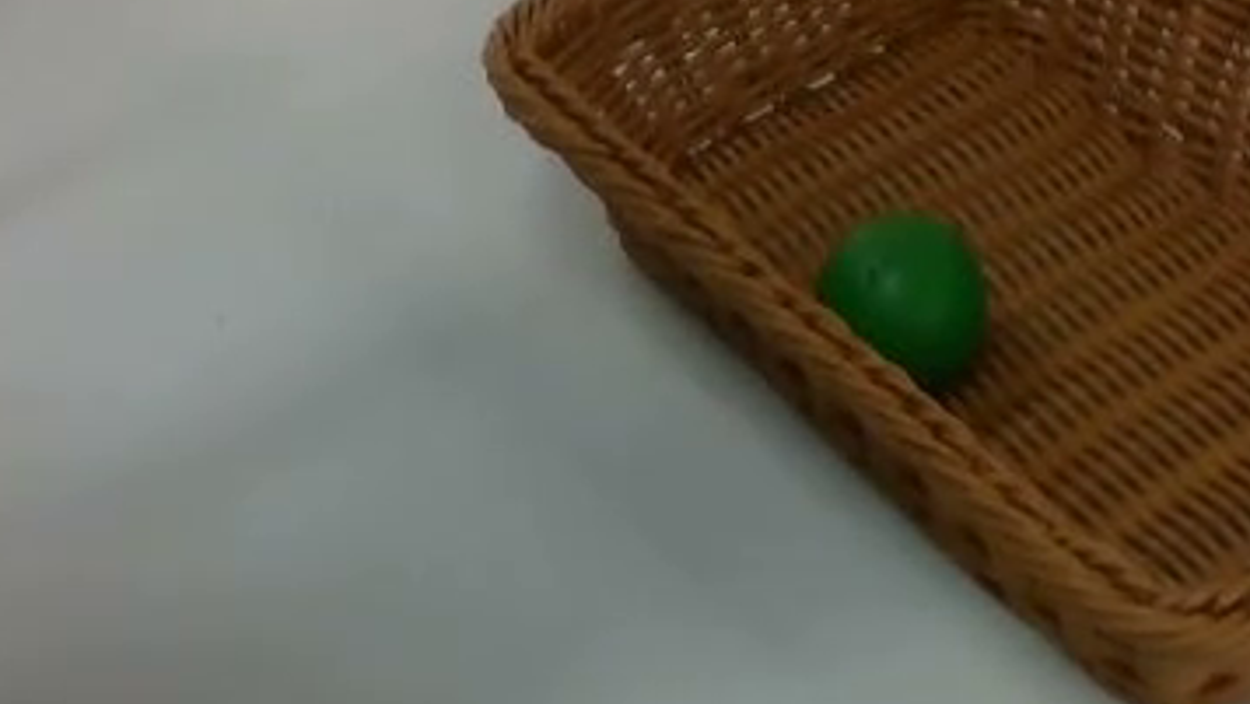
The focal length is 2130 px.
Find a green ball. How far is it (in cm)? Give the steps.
Position in the image: (908, 288)
Edges: (854, 232), (980, 348)
Size in pixels = sqrt((980 - 854)**2 + (348 - 232)**2) = 171 px
Actual size ~ 4.3 cm
Depth = focal length * actual size / size in pixels = 2130 * 4.3 / 171 = 53.6 cm
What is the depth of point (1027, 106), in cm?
63.2
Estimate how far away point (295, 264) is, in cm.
61.8
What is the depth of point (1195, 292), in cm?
57.2
